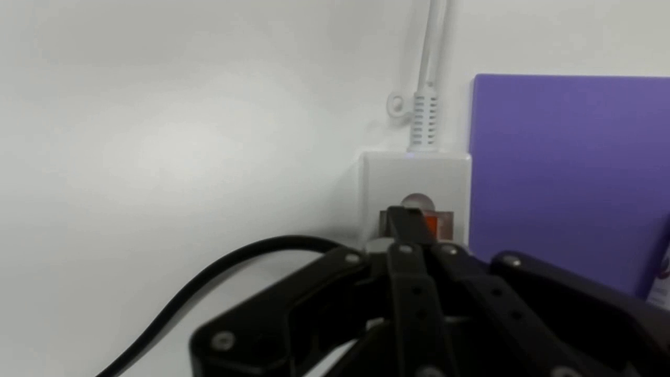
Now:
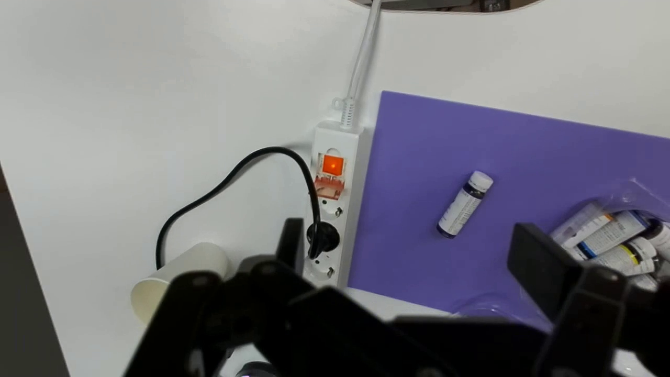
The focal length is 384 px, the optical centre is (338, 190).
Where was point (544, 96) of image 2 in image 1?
out of view
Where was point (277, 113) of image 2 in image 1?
[263, 161]
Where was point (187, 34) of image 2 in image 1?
[51, 20]
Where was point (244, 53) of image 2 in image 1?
[181, 44]
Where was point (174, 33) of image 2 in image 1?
[20, 23]
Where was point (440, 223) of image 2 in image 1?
hidden
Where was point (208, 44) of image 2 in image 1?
[99, 35]
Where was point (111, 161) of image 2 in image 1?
out of view
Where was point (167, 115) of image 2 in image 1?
[3, 205]
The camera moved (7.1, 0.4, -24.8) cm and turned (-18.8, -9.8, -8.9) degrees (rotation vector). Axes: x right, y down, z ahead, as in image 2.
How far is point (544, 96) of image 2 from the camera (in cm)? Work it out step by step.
Match in image 1: out of view, so can't triangulate
Depth by eye ≈ 37.5 cm
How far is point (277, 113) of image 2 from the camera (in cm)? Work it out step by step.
Match in image 1: (263, 161)
Lens distortion: small
Without the rotation = (263, 161) rotated by (18.8, 9.8, 8.9) degrees = (342, 21)
Shift in y = 21 - 113 = -92 px
Pixels from centre = 21 - 190 = -169 px
Depth = (focal length * move down - pixels from centre * move ahead) / shift = (384 * 0.4 - (-169) * (-24.8)) / (-92) = (153.6 - 4191.2) / (-92) = -4037.6 / (-92) = 43.9 cm
